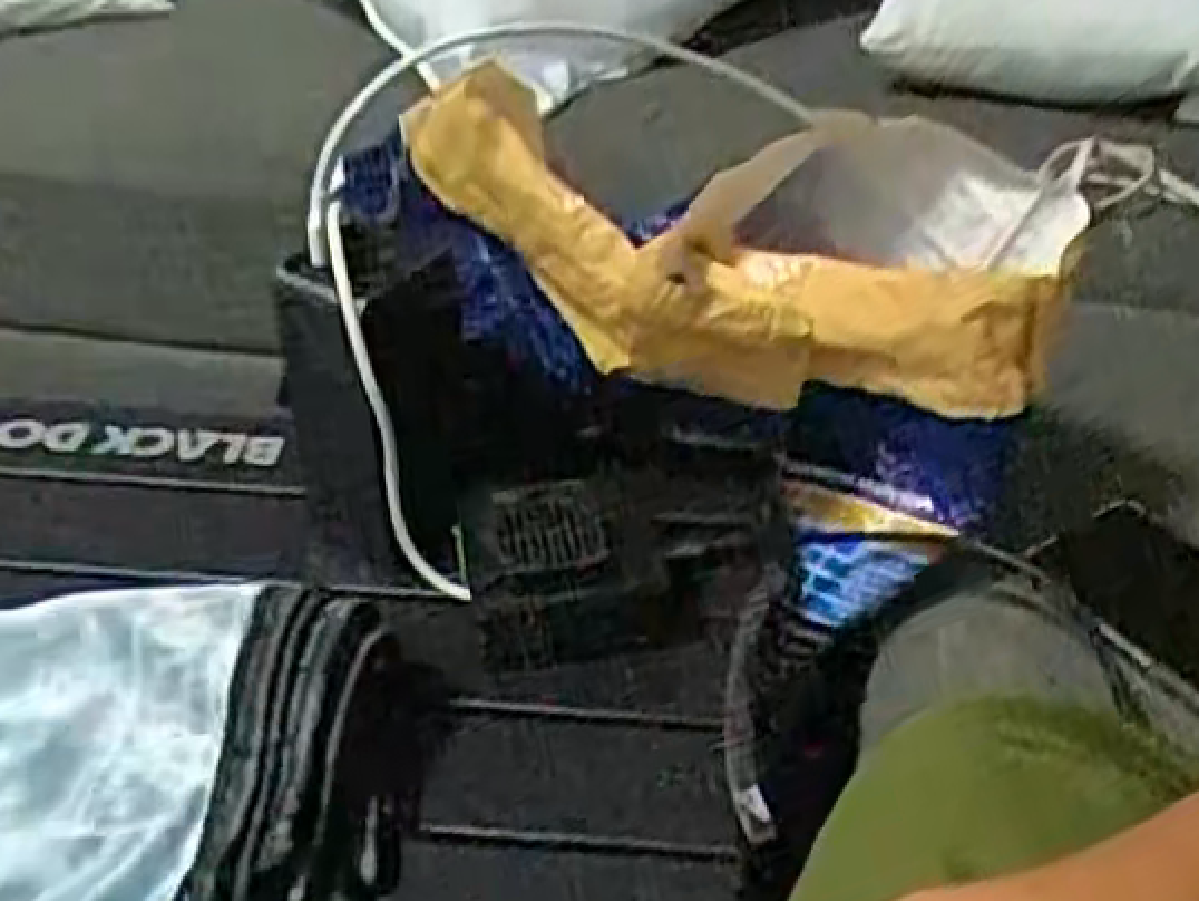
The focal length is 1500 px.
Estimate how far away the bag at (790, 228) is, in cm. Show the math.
Edge pixels: (403, 139), (1089, 228)
Physical size ≈ 28.3 cm
Size in pixels = sqrt((1089 - 403)^2 + (228 - 139)^2) = 692 px
Depth = focal length * physical size / size in pixels = 1500 * 28.3 / 692 = 61.3 cm
